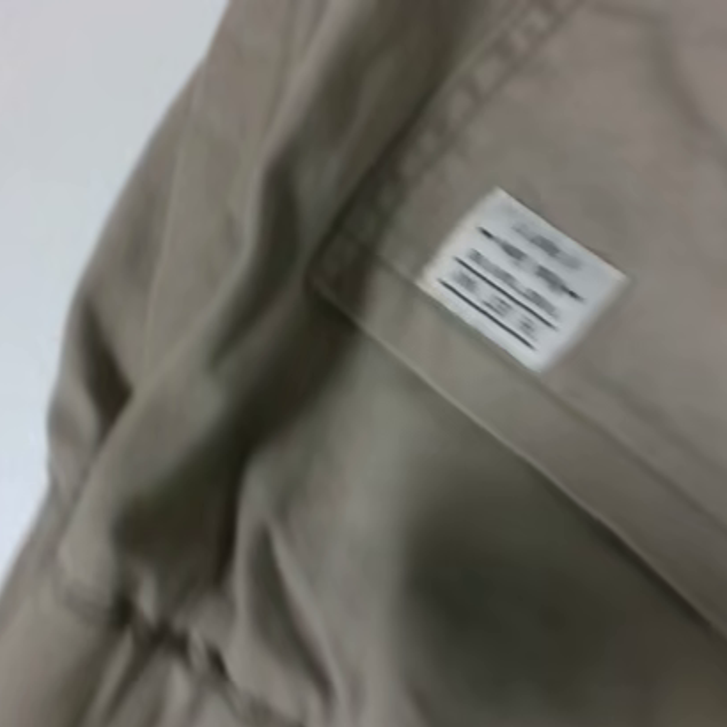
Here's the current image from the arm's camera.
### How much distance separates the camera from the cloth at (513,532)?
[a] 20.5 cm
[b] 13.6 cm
[a] 20.5 cm

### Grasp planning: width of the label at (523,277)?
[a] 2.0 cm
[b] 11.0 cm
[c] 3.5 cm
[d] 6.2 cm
[c] 3.5 cm

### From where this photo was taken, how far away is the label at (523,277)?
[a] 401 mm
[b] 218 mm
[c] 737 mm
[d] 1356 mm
[b] 218 mm

